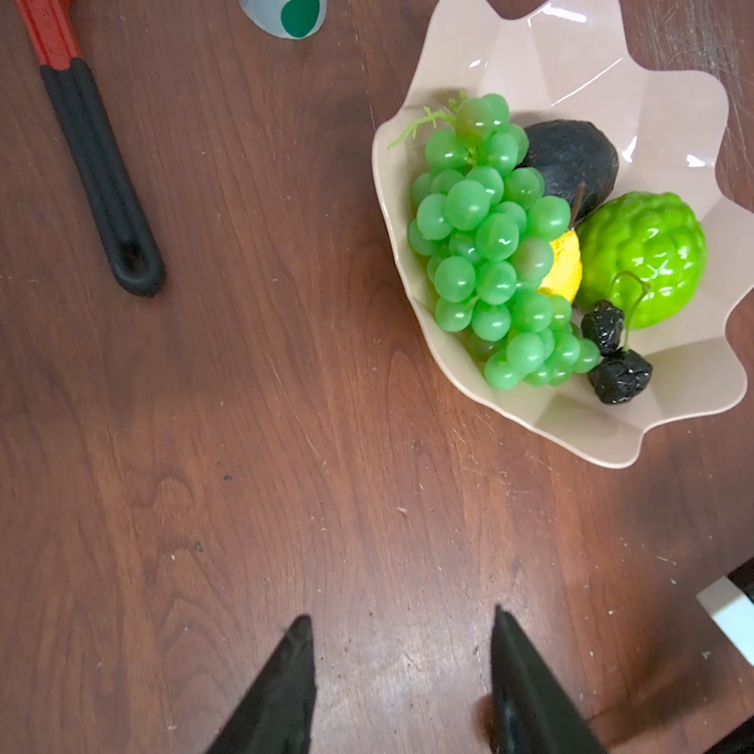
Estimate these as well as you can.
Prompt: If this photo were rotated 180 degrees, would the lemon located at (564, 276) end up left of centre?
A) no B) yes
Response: B)

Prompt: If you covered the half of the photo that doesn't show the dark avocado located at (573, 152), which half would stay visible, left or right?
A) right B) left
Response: A)

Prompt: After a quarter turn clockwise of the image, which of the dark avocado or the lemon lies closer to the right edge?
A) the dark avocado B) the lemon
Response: A)

